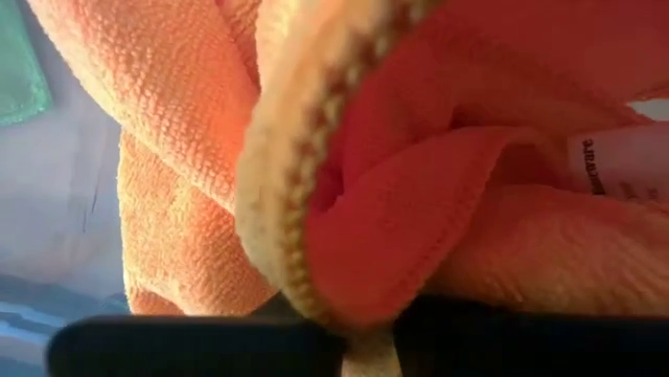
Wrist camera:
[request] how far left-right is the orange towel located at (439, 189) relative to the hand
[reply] Right: 1.3 centimeters.
